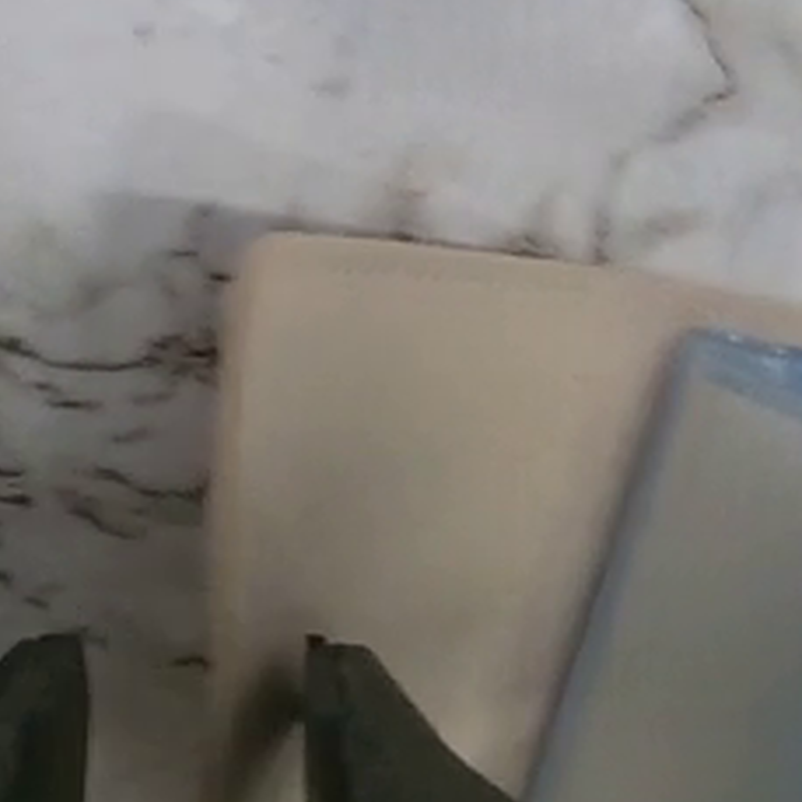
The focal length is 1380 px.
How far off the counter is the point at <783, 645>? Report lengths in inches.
1.3 in

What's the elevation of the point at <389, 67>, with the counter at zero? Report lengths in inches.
0.0 in

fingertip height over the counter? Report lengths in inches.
0.7 in

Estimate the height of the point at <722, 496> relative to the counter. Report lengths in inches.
0.7 in

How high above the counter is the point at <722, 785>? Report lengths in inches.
1.3 in

